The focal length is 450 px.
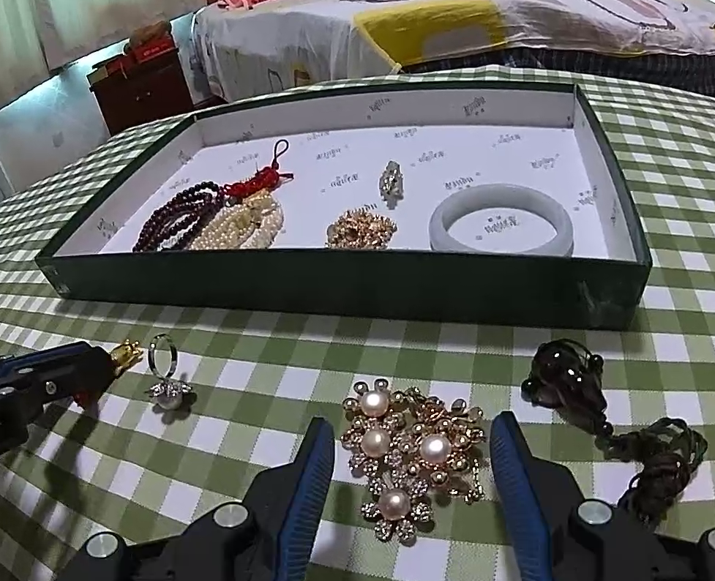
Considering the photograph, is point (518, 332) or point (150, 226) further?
point (150, 226)

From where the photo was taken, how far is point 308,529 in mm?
86

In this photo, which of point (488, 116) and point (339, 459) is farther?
point (488, 116)

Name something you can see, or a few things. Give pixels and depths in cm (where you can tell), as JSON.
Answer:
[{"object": "dark green knotted cord ornament", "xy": [664, 465]}, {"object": "bed", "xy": [497, 15], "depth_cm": 53.3}, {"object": "gold pearl brooch", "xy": [413, 450], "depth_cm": 12.9}, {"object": "green jewelry tray", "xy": [350, 296], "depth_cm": 18.2}, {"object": "jade bangle", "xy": [500, 223]}, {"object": "ring", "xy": [164, 373]}]

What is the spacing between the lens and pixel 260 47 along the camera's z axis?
886mm

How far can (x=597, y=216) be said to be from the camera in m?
0.208

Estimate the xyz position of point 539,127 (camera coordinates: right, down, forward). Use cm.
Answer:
(13.3, -12.4, 30.1)

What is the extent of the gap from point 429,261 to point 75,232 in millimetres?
253

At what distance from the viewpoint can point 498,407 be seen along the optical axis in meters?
0.144

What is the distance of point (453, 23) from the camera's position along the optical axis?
52.4 cm

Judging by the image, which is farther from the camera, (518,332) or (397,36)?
(397,36)

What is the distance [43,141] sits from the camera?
6.578 feet

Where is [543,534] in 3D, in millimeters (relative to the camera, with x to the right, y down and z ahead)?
(33, 44, 68)

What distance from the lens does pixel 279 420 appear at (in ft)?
0.521

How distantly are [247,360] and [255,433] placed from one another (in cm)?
3.8

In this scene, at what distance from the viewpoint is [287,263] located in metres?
0.176

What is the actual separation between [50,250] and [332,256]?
0.213m

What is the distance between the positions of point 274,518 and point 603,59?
2.781ft
